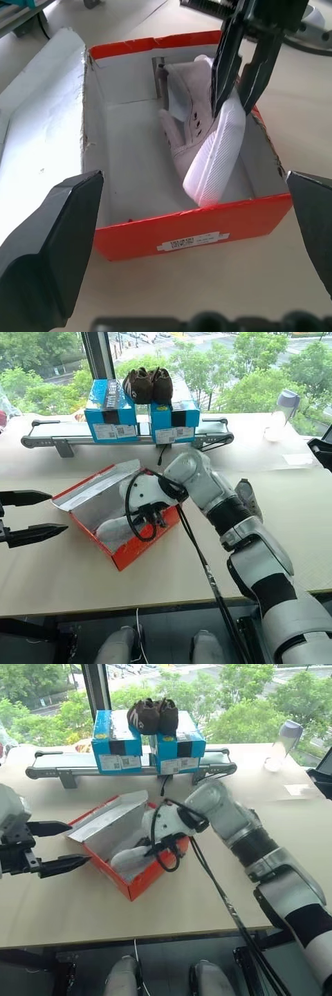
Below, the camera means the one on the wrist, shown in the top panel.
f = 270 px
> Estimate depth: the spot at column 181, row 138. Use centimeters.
26.7 cm
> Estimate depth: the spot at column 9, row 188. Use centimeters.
24.2 cm
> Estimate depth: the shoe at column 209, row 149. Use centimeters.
18.7 cm
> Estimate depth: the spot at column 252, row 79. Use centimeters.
20.0 cm
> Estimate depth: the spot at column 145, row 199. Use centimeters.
25.6 cm
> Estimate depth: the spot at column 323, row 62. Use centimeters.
35.0 cm
